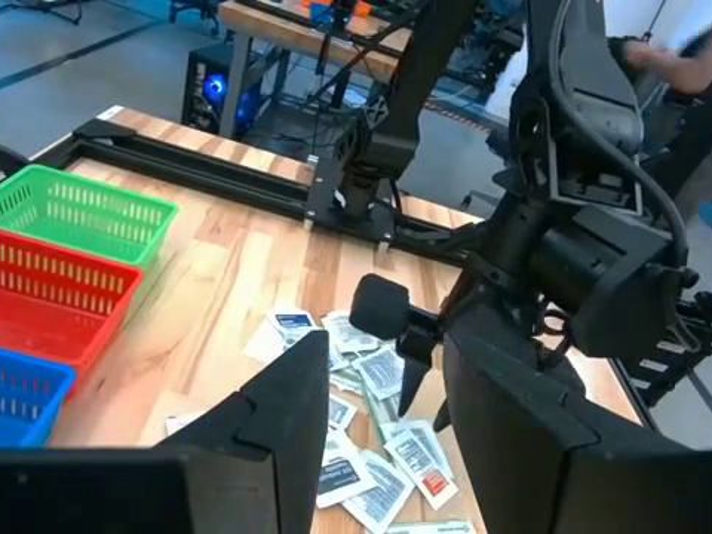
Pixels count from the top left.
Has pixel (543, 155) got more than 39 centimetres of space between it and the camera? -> no
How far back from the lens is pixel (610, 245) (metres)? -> It's about 0.264 metres away.
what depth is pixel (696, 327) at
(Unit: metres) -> Maybe 0.726 metres.
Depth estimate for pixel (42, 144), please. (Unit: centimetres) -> 214.1 centimetres from the camera.
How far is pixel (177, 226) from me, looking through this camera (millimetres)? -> I'd say 563 millimetres.
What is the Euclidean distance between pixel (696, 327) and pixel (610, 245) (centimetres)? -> About 60.3 centimetres apart.
